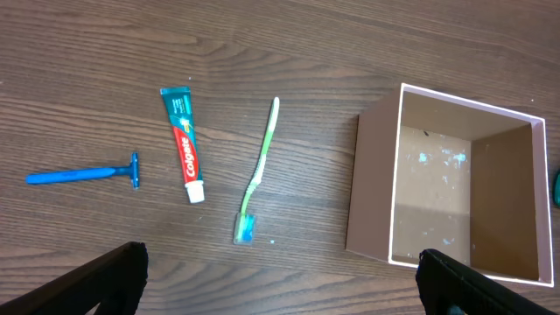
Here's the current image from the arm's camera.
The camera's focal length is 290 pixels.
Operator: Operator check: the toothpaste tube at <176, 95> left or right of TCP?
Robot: left
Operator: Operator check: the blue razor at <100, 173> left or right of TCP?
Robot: left
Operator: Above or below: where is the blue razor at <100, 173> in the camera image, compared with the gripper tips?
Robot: above
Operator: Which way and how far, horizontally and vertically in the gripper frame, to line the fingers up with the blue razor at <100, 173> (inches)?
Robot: left by 7.8 in; down by 3.1 in
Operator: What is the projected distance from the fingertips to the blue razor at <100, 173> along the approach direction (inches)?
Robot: approximately 7.8 in
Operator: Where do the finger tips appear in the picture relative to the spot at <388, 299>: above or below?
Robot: above
